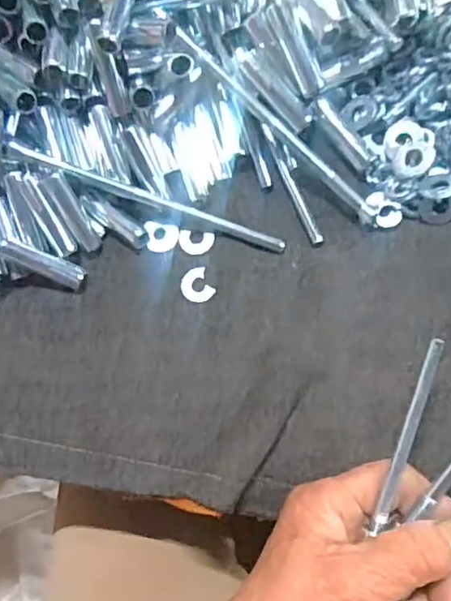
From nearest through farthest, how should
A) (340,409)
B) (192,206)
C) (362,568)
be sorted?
(362,568), (340,409), (192,206)

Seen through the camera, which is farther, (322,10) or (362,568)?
(322,10)

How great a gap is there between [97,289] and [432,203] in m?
0.173

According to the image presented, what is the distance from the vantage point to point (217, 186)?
12.12 inches

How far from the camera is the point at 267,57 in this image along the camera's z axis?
0.974 ft

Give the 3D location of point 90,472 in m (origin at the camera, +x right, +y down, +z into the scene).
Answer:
(-0.067, 0.086, 0.275)

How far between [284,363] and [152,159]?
0.126 m

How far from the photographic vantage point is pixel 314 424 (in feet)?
0.899

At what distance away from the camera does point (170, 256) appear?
0.307 meters

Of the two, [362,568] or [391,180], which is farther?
[391,180]

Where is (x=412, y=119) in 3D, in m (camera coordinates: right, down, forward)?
(0.091, -0.088, 0.304)

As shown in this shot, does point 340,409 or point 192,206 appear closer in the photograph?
point 340,409

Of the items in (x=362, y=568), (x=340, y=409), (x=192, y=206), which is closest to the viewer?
(x=362, y=568)

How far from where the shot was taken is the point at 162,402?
0.279m

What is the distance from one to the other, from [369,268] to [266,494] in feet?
0.405

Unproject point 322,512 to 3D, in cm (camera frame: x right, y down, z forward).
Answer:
(4.1, 9.0, 23.7)

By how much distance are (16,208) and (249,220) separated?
0.399ft

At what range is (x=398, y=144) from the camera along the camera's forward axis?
304mm

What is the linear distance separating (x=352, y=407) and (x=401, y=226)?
95mm

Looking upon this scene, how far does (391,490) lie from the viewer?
0.799 ft

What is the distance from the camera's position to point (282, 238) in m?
0.305

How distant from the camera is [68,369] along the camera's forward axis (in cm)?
29.1

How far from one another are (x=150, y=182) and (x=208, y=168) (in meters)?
0.031
